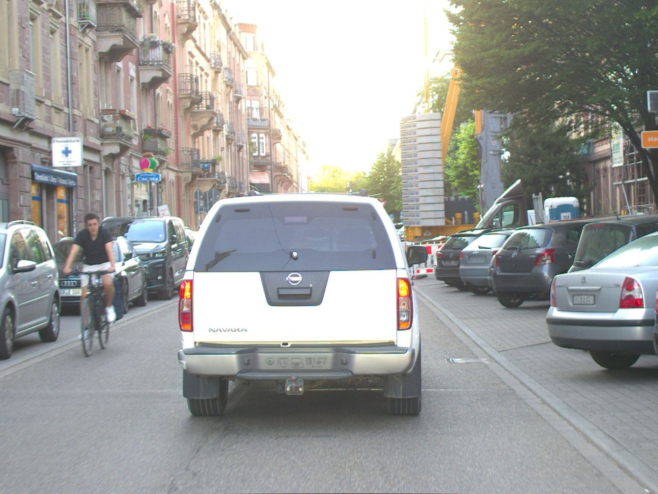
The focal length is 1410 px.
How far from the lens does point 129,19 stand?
151ft

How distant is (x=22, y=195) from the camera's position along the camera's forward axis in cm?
3402

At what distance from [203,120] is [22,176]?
1503 inches

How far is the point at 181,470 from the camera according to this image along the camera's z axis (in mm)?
8750

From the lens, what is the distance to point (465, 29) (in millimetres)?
38632

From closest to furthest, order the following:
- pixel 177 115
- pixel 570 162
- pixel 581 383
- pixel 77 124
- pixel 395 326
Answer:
pixel 395 326 → pixel 581 383 → pixel 77 124 → pixel 177 115 → pixel 570 162

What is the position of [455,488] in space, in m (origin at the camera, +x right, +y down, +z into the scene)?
(0.72, 1.38, 8.10)

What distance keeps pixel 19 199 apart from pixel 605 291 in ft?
74.8

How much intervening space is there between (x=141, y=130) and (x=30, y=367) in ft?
106

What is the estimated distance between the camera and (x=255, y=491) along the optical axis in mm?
8098

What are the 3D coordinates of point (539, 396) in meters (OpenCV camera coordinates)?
(1.92, 1.35, 12.83)

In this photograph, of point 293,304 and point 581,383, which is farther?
point 581,383

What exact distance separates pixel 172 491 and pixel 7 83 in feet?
82.9

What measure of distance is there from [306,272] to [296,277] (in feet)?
0.27

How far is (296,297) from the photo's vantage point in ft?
33.0

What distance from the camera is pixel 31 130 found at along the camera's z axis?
33965 millimetres

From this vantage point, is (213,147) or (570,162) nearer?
(570,162)

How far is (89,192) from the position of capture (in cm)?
4132

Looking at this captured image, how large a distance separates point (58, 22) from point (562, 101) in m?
14.8

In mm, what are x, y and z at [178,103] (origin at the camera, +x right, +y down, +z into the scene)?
(-6794, -6456, 63740)

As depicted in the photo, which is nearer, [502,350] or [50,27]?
[502,350]

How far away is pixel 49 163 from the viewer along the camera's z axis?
35738 millimetres

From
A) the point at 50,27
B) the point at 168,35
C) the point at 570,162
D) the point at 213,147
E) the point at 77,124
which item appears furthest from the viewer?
the point at 213,147
